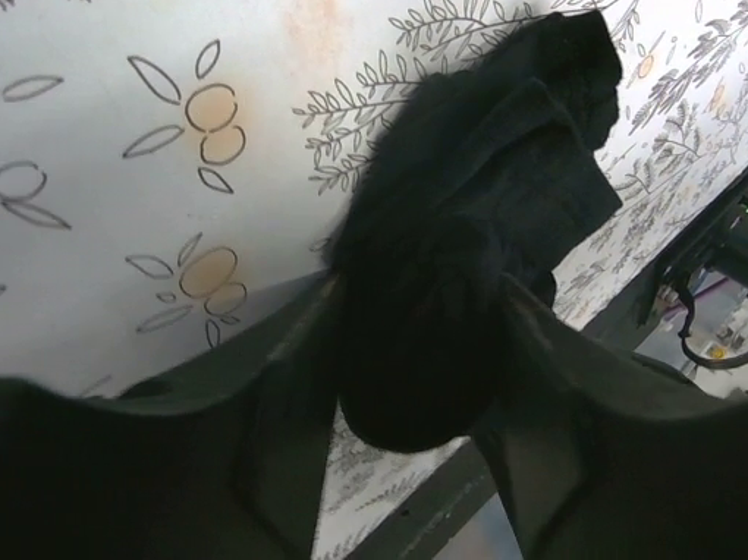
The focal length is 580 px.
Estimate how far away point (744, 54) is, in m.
0.28
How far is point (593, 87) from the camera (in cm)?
15.6
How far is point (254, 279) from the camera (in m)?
0.13
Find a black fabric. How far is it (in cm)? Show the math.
Location: (484, 185)
Endpoints: (343, 410), (602, 16)
Apparent size = sqrt((602 - 343)^2 + (410 - 16)^2) = 472 px
Physical size: about 12.2 cm
Distance from the camera = focal length * physical size / apparent size = 580 * 12.2 / 472 = 15.0 cm
